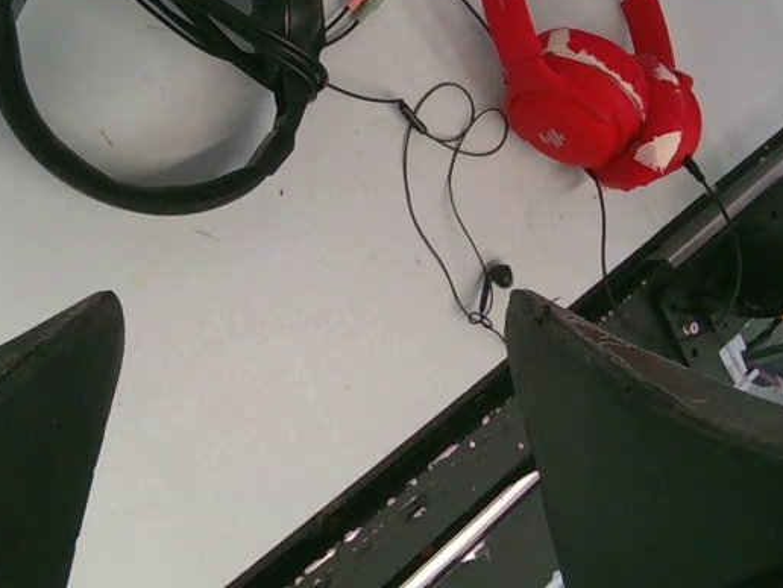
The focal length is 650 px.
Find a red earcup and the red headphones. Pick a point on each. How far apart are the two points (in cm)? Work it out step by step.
Red earcup: pixel (668, 140), depth ≈ 38.3 cm
Red headphones: pixel (604, 110), depth ≈ 37.6 cm
Gap across the image ≈ 4.4 cm
Depth gap = 38.3 - 37.6 = 0.7 cm
Distance = sqrt(gap across the image^2 + depth gap^2) = sqrt(4.4^2 + 0.7^2) = 4.5 cm
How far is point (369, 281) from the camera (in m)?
0.392
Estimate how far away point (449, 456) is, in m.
0.406
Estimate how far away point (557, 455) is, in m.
0.116
